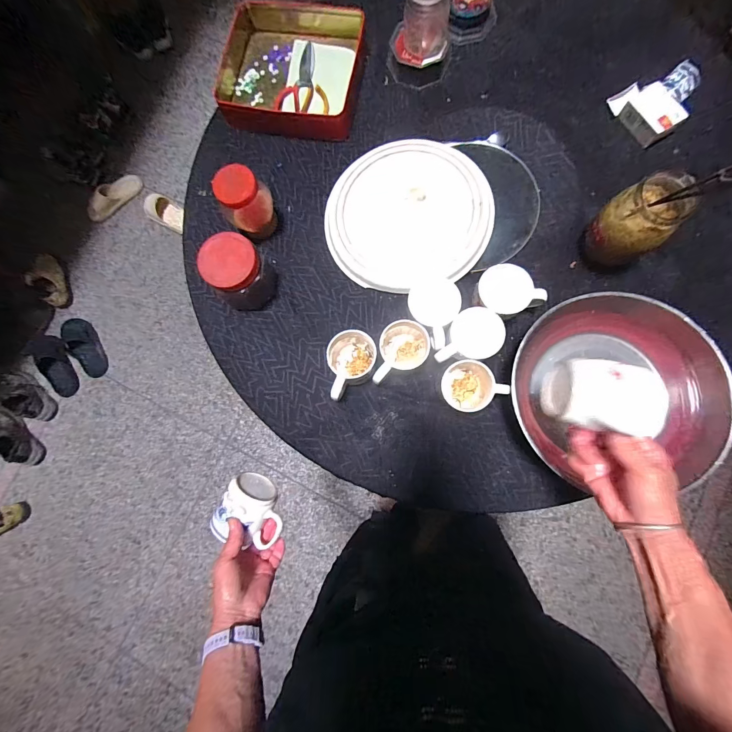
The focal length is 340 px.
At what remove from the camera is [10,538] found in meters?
1.149

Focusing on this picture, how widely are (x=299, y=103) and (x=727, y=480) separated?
159.9 cm

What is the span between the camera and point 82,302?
1.343 m

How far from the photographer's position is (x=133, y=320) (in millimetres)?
1325

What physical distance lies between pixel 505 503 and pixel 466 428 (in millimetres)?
135

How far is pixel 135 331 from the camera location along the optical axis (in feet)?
4.329

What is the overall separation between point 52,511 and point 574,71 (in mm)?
1956

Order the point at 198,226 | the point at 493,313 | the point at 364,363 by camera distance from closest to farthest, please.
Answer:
the point at 493,313 < the point at 364,363 < the point at 198,226

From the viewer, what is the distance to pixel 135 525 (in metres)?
1.229

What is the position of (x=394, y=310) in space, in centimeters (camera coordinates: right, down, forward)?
(5.3, -10.3, 63.8)

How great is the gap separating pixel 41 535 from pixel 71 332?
0.731 m

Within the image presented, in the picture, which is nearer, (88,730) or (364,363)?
(364,363)

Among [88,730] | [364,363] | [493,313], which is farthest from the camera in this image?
[88,730]

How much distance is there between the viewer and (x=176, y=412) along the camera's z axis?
4.221 feet

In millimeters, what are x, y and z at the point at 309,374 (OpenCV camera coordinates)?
(-104, 15, 631)

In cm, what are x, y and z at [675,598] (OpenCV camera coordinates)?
(29.2, 22.0, 32.4)

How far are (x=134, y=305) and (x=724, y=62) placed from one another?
268.6 cm

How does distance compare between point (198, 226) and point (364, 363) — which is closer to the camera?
point (364, 363)

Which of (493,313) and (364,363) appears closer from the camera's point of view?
(493,313)

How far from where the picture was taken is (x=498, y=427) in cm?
59.4

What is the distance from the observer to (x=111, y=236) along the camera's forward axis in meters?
1.381

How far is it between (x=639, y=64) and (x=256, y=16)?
0.767 meters

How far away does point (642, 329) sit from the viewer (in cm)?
54.7
